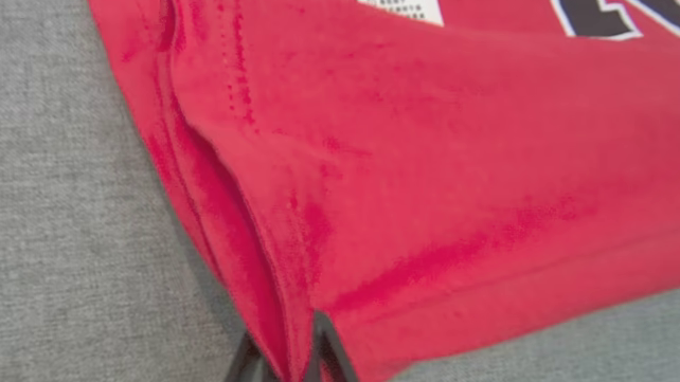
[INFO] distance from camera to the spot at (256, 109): 0.128 metres.
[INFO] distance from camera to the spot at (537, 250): 0.145 metres.
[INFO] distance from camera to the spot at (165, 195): 0.129 metres.
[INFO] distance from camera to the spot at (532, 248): 0.144 metres.
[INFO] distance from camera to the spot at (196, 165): 0.123 metres.
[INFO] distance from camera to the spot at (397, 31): 0.144 metres.
